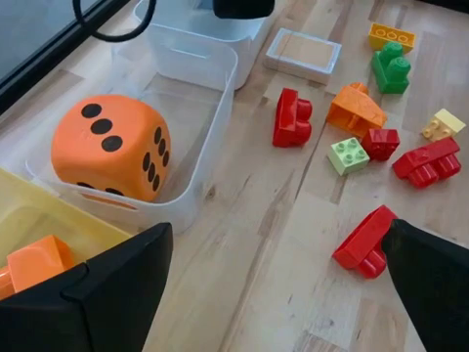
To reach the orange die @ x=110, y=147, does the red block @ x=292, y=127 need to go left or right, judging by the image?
left
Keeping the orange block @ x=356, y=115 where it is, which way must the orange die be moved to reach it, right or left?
right
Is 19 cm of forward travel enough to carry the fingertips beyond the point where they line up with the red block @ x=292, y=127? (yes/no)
no
